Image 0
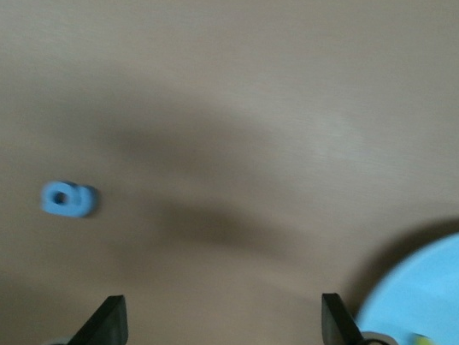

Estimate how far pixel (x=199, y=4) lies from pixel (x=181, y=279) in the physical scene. 19.4 cm
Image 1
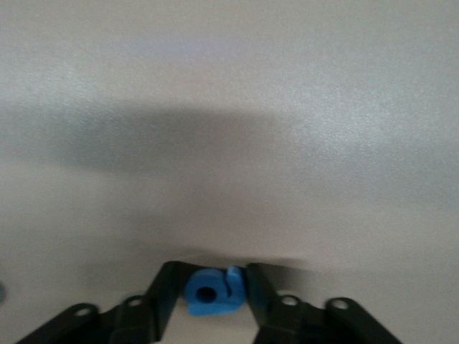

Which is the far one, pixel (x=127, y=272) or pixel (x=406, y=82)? pixel (x=127, y=272)
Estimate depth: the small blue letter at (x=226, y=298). 14.7 cm
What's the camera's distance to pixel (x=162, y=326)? 12.8 cm
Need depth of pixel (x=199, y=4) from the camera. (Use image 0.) 22.4 cm
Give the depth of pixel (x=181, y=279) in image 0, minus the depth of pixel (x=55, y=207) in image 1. 9.2 cm
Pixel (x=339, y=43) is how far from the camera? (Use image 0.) 22.0 cm
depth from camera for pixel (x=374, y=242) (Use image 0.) 23.1 cm
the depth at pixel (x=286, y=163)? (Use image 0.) 23.1 cm
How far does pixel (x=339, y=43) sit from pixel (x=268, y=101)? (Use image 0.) 6.2 cm
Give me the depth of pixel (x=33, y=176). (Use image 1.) 15.1 cm
